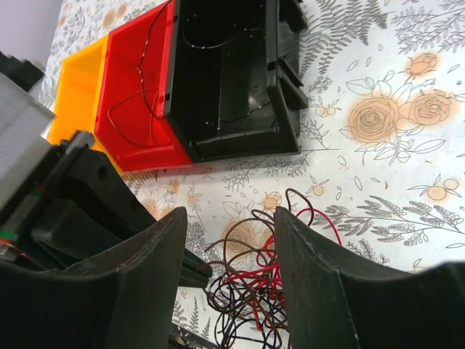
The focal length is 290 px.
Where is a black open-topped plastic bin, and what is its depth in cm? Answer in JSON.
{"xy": [235, 97], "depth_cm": 33.0}
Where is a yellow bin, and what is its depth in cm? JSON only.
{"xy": [78, 94], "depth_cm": 44.3}
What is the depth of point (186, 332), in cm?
31.8
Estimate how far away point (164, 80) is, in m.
0.287
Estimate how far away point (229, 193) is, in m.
0.313
